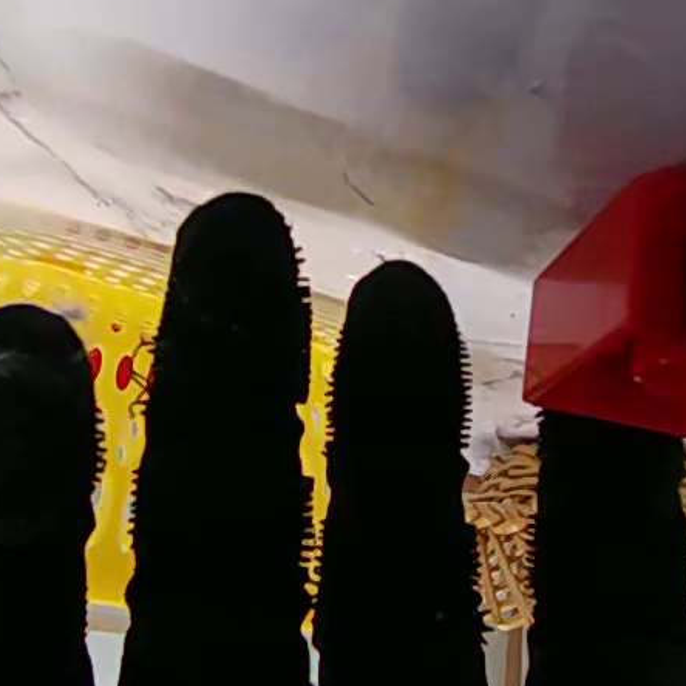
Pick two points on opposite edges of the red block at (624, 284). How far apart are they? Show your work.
Physical span ≈ 2.8 cm
Endpoints: (608, 204), (653, 428)
Span in pixels = √((653 − 608)² + (428 − 204)²) = 228 px
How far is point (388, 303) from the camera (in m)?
0.110
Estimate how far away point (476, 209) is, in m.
0.128
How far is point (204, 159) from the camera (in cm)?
12.8
